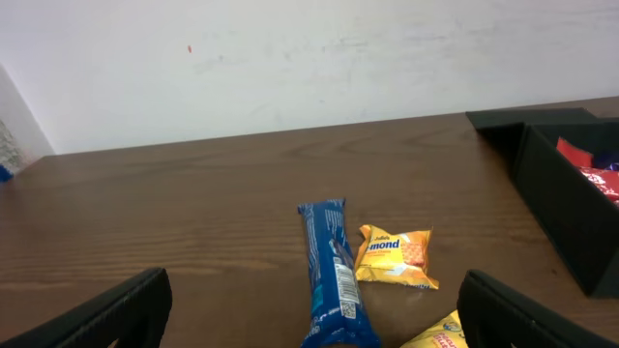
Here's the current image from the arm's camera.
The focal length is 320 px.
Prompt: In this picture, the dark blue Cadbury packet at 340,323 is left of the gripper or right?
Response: Right.

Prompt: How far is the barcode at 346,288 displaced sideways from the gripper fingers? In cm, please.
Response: It's 2.7 cm to the right.

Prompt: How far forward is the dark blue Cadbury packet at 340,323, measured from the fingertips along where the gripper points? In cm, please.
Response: The dark blue Cadbury packet at 340,323: 8.3 cm.

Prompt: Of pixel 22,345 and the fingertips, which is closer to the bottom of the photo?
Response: Pixel 22,345 is nearer the bottom of the photo than the fingertips.

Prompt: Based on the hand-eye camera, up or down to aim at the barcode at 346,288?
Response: Nudge it down.

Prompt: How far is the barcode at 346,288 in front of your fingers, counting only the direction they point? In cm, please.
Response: 10.7 cm forward.

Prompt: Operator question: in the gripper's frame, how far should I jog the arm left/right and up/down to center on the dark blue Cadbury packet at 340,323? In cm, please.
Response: Shift 2.1 cm to the right and 12.1 cm down.

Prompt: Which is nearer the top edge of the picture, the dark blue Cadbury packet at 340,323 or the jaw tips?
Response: The jaw tips are closer to the top edge than the dark blue Cadbury packet at 340,323.

